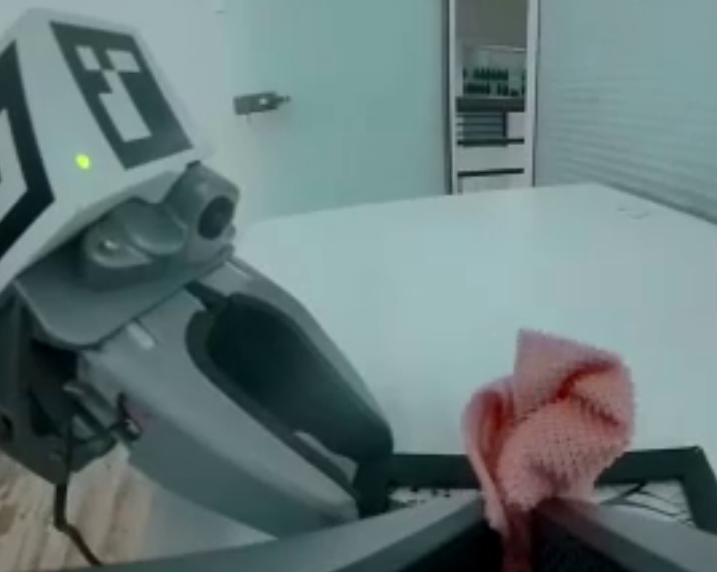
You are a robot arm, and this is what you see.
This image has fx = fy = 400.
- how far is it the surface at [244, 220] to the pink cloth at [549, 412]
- 1.931 m.
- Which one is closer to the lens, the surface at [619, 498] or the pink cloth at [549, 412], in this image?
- The pink cloth at [549, 412].
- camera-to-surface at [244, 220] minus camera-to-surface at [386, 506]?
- 1.763 m.
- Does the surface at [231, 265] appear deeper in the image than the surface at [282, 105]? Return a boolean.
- False
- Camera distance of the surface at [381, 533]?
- 0.080 m.
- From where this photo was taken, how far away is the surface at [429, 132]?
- 1.806 m.
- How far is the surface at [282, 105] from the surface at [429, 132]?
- 0.654 m.
